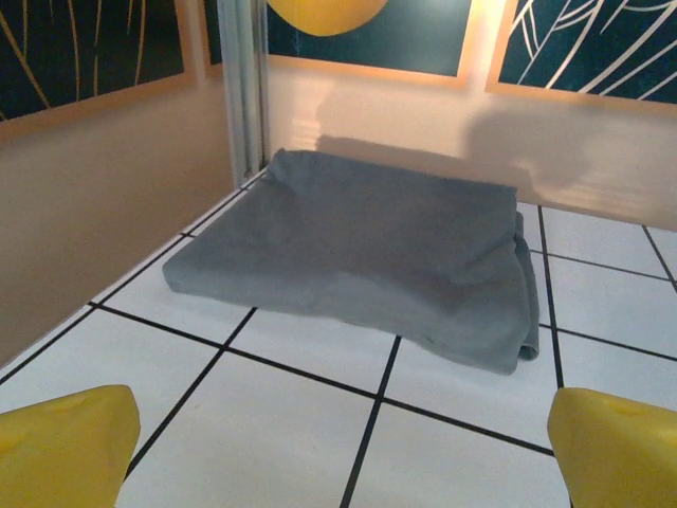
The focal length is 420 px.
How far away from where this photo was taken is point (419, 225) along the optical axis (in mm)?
336

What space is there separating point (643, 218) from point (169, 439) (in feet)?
1.56

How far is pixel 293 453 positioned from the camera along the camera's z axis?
0.20 m

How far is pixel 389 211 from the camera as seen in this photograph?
0.35 m

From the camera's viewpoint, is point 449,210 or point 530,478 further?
point 449,210

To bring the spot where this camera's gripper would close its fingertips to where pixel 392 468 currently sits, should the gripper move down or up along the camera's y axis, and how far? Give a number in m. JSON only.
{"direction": "down", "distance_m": 0.068}

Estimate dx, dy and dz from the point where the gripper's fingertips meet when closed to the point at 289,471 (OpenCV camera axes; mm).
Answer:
(-24, 67, 103)

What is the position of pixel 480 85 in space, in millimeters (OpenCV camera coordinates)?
(148, -175, 425)

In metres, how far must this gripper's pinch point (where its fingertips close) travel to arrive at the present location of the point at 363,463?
0.13

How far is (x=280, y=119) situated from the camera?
0.52m

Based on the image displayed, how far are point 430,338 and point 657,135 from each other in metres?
0.33

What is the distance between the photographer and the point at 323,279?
0.895ft

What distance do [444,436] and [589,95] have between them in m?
0.36

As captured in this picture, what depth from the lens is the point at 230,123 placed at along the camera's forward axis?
48.8cm

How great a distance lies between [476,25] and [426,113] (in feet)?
0.31

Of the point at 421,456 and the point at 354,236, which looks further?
the point at 354,236

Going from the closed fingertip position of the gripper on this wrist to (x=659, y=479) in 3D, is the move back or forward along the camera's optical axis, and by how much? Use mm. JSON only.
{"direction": "back", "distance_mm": 30}

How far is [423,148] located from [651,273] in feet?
0.82

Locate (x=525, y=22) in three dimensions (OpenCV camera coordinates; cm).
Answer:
(17.7, -21.9, 38.7)

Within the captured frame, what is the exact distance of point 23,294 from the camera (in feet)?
0.93

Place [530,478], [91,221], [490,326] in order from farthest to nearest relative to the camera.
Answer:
[91,221]
[490,326]
[530,478]

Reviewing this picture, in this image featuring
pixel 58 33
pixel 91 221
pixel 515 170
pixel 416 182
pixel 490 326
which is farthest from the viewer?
pixel 515 170

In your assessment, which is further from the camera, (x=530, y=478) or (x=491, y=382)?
(x=491, y=382)

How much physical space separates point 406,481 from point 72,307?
28.2cm

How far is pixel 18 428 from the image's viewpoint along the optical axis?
72 millimetres

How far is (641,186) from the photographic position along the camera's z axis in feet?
1.37

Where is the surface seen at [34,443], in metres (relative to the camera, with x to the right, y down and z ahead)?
(-0.048, 0.030, 0.066)
